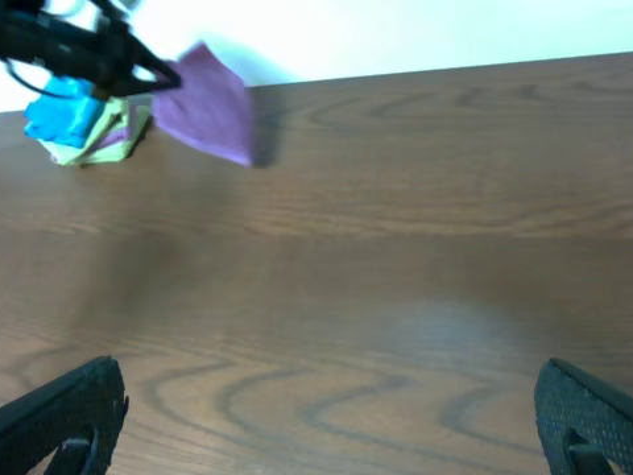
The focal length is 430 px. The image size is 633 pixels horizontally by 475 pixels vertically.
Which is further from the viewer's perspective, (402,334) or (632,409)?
(402,334)

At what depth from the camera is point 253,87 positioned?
82.3 cm

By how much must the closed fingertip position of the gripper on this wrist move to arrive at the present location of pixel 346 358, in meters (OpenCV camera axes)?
(0.030, 0.095, 0.363)

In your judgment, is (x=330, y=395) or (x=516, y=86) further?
(x=516, y=86)

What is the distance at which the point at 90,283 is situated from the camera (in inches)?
24.23

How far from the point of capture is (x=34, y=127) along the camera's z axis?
0.733 meters

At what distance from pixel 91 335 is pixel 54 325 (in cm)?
6.8

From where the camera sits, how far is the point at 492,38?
68.5 cm

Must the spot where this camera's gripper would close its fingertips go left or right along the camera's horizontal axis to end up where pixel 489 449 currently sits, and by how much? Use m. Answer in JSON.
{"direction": "right", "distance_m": 0.153}

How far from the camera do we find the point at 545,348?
1.359ft

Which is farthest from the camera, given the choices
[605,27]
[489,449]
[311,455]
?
[605,27]

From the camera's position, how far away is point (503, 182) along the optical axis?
0.545 meters

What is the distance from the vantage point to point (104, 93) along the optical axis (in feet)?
1.684

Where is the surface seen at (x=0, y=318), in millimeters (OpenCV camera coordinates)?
(-454, 117, 618)

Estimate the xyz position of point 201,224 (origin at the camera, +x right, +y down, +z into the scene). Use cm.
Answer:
(-16.9, -1.8, 63.1)

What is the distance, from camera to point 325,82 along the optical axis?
77.4 cm

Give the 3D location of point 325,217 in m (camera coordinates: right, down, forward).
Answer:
(0.012, -0.028, 0.582)

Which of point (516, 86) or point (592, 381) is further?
point (516, 86)

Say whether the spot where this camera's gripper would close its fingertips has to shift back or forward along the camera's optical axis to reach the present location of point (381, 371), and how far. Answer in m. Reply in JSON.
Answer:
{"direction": "forward", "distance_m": 0.346}

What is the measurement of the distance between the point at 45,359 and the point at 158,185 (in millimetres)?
302

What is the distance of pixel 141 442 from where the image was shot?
459 mm

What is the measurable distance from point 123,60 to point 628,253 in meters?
0.598

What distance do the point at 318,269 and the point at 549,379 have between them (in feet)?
1.469

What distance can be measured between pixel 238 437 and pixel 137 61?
44.0 centimetres

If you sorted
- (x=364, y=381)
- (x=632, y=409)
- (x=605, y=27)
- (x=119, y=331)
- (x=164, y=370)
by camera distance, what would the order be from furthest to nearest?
(x=605, y=27) > (x=119, y=331) > (x=164, y=370) > (x=364, y=381) > (x=632, y=409)

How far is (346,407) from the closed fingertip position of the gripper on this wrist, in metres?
0.361

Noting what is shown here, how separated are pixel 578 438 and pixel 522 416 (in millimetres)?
361
